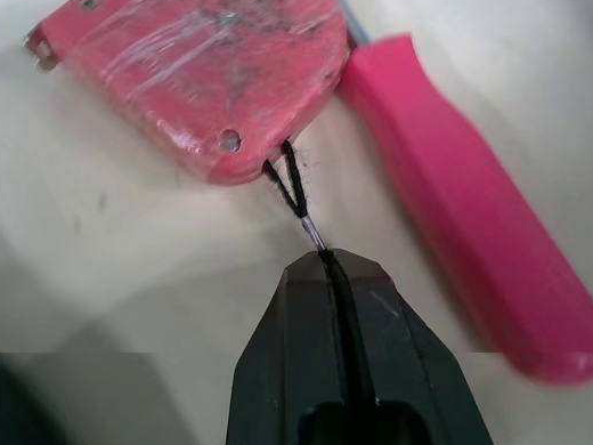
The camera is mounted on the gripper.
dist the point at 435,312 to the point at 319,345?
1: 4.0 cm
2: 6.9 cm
1

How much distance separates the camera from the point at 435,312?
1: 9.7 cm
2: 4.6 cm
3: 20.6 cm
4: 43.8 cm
1

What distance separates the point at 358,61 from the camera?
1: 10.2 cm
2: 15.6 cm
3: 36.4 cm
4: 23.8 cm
1

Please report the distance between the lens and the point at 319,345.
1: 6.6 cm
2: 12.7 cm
1

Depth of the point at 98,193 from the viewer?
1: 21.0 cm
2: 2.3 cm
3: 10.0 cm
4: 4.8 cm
3

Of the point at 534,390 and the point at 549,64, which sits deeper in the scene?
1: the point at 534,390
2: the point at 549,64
2

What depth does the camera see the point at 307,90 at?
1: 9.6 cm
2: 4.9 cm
1

